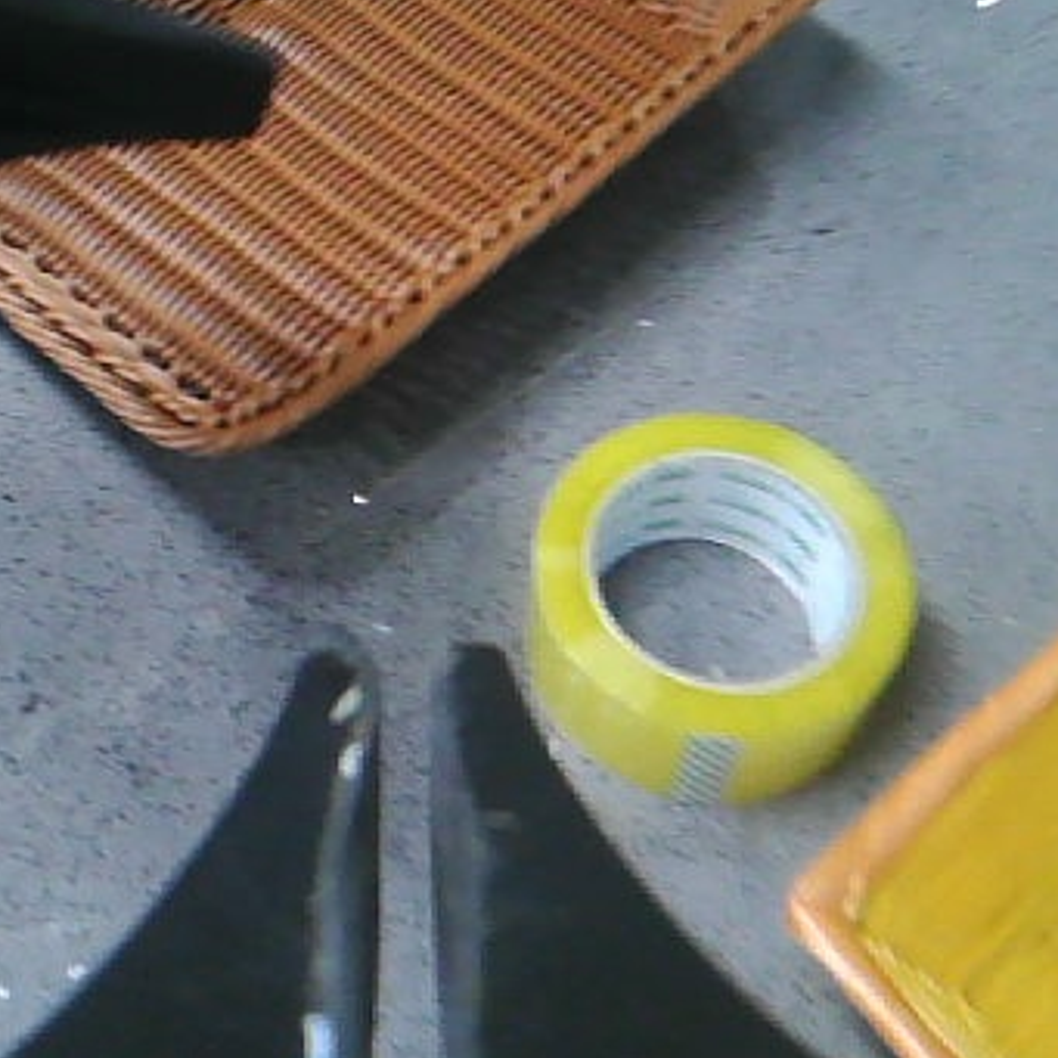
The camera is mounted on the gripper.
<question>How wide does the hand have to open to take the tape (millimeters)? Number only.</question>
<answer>109</answer>
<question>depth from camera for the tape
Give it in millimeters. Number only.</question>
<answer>485</answer>
